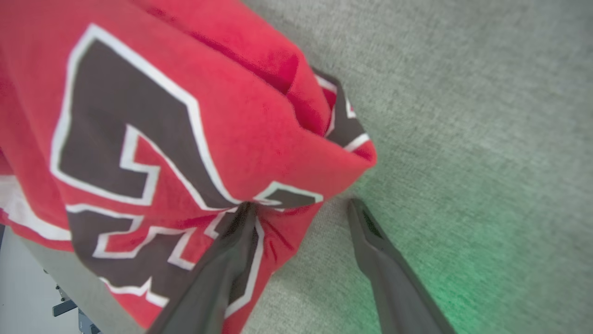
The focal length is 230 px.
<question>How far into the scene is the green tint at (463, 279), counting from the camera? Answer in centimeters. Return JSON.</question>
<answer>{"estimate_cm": 8.2}</answer>
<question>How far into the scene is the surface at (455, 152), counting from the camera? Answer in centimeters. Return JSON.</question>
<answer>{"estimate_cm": 7.8}</answer>
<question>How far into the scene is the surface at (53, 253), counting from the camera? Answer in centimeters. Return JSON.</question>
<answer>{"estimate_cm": 16.6}</answer>
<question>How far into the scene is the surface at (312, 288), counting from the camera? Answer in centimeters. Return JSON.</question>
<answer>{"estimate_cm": 9.9}</answer>
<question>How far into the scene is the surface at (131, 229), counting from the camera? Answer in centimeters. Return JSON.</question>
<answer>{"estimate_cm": 7.6}</answer>
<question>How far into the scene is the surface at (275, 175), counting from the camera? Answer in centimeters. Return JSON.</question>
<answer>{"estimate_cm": 5.9}</answer>
